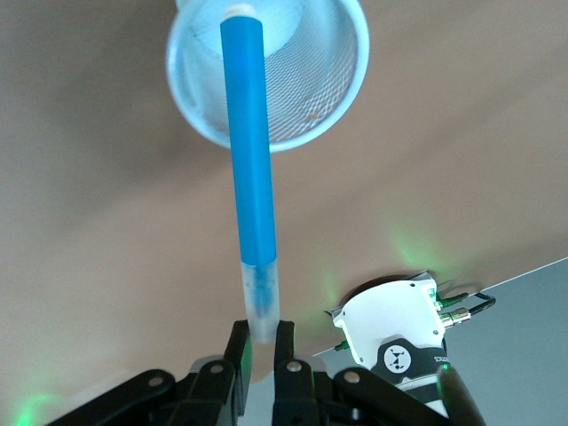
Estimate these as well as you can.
Relative to the marker at column 249, row 169, point column 81, row 90 is further back by 0.114 m.
Of the pair point column 159, row 55 and point column 358, row 303, the one farther out is point column 358, row 303.
Point column 436, row 381 lies at roughly 0.461 m from the camera.
The Euclidean distance from point column 282, row 216 to point column 81, row 90 measures 0.221 m.
